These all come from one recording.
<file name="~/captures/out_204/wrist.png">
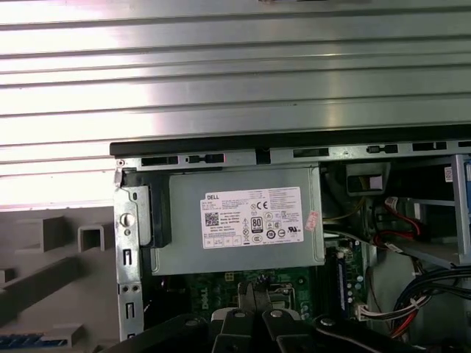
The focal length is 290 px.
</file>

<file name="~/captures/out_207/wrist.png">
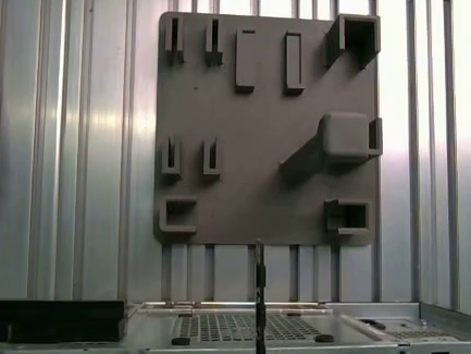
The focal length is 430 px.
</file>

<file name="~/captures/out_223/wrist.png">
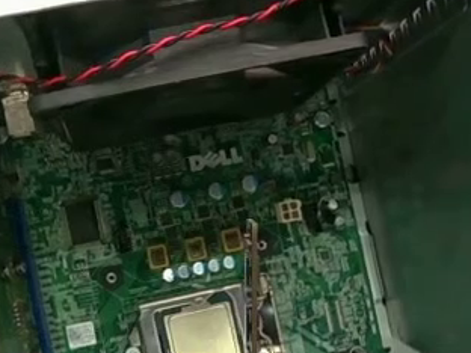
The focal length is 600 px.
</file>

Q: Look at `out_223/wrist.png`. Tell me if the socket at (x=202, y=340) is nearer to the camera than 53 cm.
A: yes
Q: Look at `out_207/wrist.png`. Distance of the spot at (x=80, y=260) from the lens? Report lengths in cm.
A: roughly 38.0 cm
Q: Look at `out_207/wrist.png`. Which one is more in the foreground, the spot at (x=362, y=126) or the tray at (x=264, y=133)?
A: the spot at (x=362, y=126)
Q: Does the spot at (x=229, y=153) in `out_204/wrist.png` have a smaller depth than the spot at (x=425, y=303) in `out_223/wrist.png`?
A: yes
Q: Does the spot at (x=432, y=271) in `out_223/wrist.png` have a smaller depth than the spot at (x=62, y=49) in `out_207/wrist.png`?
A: yes
